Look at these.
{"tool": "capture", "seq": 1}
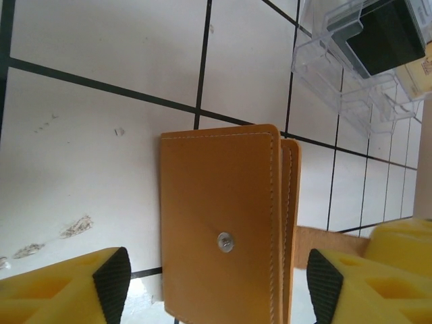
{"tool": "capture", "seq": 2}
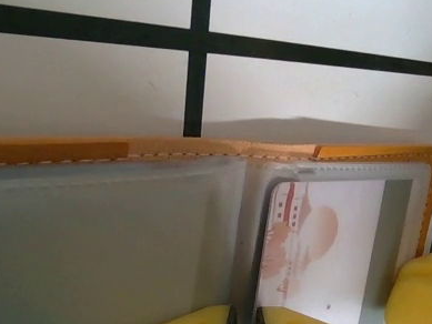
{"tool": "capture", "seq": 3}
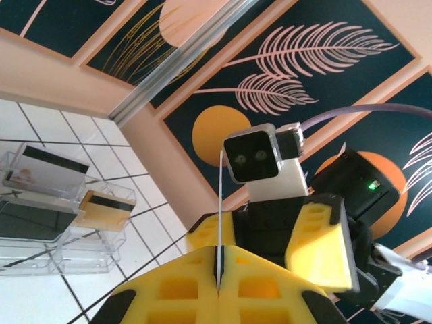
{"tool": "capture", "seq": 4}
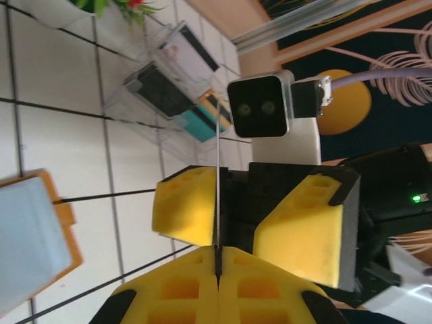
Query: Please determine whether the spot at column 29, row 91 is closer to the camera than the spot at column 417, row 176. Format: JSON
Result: {"result": false}
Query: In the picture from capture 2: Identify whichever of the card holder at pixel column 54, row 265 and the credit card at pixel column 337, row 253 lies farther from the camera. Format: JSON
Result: {"result": "credit card"}
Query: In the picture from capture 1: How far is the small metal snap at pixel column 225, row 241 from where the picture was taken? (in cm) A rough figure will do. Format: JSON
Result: {"result_cm": 13}
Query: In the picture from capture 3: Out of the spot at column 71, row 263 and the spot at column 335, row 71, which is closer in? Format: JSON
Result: {"result": "spot at column 71, row 263"}
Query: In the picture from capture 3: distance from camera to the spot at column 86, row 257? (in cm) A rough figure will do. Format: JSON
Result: {"result_cm": 42}
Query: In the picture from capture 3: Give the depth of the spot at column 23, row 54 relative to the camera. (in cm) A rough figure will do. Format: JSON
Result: {"result_cm": 48}
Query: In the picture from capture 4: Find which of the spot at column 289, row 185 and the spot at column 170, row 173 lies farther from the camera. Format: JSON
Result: {"result": "spot at column 170, row 173"}
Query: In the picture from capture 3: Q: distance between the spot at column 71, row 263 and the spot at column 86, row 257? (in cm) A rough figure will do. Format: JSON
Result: {"result_cm": 3}
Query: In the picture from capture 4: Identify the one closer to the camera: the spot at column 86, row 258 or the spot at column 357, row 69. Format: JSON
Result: {"result": "spot at column 86, row 258"}
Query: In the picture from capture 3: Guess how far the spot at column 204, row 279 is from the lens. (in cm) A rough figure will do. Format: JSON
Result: {"result_cm": 7}
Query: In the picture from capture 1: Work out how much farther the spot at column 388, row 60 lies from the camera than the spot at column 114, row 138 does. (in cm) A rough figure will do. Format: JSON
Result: {"result_cm": 11}
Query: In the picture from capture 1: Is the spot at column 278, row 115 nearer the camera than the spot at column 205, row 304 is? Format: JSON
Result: {"result": false}
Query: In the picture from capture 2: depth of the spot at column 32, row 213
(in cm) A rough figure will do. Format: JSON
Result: {"result_cm": 6}
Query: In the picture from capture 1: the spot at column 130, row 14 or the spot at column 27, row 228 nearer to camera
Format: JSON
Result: {"result": "spot at column 27, row 228"}
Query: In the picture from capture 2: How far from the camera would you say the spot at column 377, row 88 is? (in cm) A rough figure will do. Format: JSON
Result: {"result_cm": 11}
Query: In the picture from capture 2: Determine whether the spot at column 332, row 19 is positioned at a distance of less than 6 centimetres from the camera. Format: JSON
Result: {"result": false}
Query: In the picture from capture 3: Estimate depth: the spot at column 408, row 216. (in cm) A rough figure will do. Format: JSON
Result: {"result_cm": 65}
